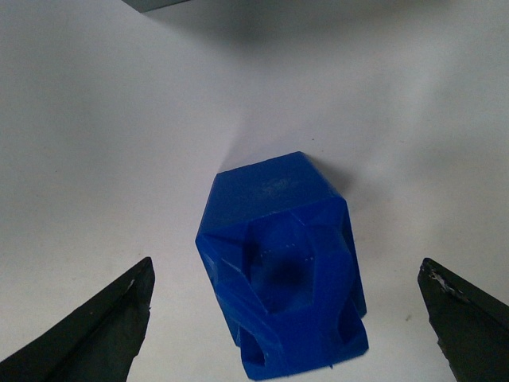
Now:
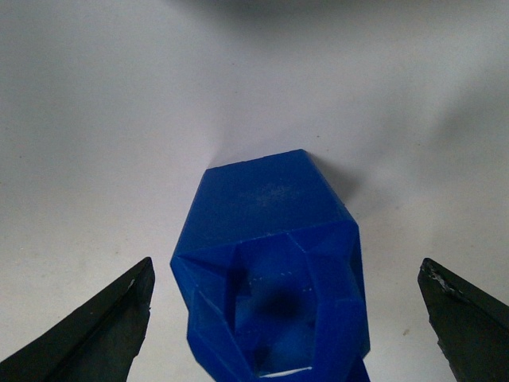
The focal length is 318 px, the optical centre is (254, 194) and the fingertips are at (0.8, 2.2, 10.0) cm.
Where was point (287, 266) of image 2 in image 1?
[291, 239]
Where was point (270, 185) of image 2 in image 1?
[273, 179]
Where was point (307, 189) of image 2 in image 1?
[304, 179]
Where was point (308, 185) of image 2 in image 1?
[304, 176]
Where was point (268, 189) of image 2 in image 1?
[272, 183]
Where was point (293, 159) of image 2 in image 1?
[292, 159]
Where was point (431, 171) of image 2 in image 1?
[417, 165]
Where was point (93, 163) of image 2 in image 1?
[118, 173]
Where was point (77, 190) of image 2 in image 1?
[104, 198]
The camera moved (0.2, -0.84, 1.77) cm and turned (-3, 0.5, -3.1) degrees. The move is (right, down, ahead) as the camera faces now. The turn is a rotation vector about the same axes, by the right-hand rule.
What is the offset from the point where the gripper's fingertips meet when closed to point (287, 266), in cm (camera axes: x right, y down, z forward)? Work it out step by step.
Match in image 1: (291, 239)
Lens distortion: small
Without the rotation = (291, 239) rotated by (3, -0.5, 3.1) degrees = (286, 224)
Parallax in y = 224 - 266 = -42 px
Pixels from centre = 224 - 194 = 30 px
Depth = (focal length × move down - pixels from centre × move ahead) / parallax = (318 × (-0.84) - 30 × 1.77) / (-42) = (-267.12 - 53.1) / (-42) = -320.22 / (-42) = 7.6 cm
Right of the camera = (x - centre x) × depth / focal length = (287 - 254) × 7.6 / 318 = 0.8 cm
Down from the camera = (y - centre y) × depth / focal length = (266 - 194) × 7.6 / 318 = 1.7 cm
Offset = (right, down, depth) - fingertips = (0.8, 1.7, 7.6) - (0.8, 2.2, 10.0) = (0.0, -0.5, -2.4) cm
If I closed now, would that point be between the fingertips? maybe
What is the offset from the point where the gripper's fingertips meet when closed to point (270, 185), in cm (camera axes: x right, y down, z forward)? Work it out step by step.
Match in image 1: (273, 179)
Lens distortion: small
Without the rotation = (273, 179) rotated by (3, -0.5, 3.1) degrees = (272, 163)
Parallax in y = 163 - 185 = -22 px
Pixels from centre = 163 - 194 = -31 px
Depth = (focal length × move down - pixels from centre × move ahead) / parallax = (318 × (-0.84) - (-31) × 1.77) / (-22) = (-267.12 - (-54.87)) / (-22) = -212.25 / (-22) = 9.6 cm
Right of the camera = (x - centre x) × depth / focal length = (270 - 254) × 9.6 / 318 = 0.5 cm
Down from the camera = (y - centre y) × depth / focal length = (185 - 194) × 9.6 / 318 = -0.3 cm
Offset = (right, down, depth) - fingertips = (0.5, -0.3, 9.6) - (0.8, 2.2, 10.0) = (-0.3, -2.5, -0.4) cm
If I closed now, would that point be between the fingertips? no
